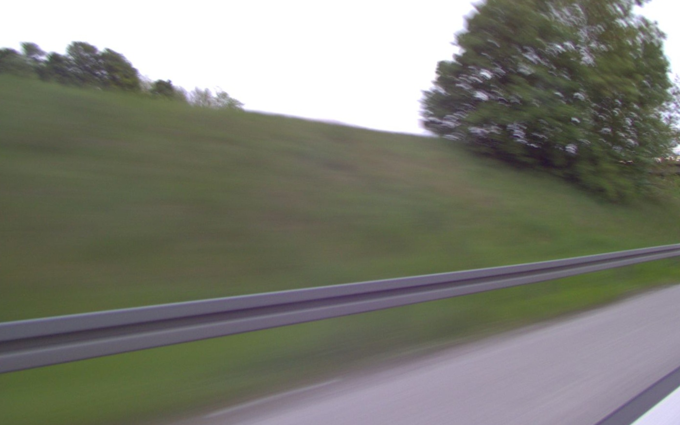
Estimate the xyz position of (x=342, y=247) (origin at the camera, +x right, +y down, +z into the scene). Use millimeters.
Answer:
(49, 712, 10179)

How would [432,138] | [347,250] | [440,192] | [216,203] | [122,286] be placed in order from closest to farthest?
[122,286]
[216,203]
[347,250]
[440,192]
[432,138]

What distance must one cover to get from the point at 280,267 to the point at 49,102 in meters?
7.02

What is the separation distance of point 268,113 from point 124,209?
10035 mm

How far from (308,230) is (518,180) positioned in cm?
1499

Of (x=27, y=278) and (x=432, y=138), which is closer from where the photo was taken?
(x=27, y=278)

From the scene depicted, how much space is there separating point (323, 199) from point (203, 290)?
4.96m

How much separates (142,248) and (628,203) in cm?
2648

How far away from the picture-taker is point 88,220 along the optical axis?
7782mm

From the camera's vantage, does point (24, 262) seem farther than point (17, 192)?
No

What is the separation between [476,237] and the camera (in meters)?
13.7

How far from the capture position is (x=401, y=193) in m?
14.5

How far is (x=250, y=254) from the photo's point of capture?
343 inches

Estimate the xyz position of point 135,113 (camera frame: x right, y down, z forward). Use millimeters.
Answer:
(-5449, -2540, 12848)

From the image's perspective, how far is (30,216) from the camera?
7.39 meters

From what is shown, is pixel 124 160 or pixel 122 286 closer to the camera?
pixel 122 286

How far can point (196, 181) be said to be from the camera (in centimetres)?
1024

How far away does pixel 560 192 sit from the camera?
22.7 metres

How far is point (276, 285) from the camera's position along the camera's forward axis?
26.2 feet

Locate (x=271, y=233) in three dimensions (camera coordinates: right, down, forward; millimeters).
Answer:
(-1391, 414, 9726)

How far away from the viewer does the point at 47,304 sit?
20.3 feet

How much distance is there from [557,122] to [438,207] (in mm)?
13116

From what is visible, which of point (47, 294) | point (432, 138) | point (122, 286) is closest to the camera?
point (47, 294)
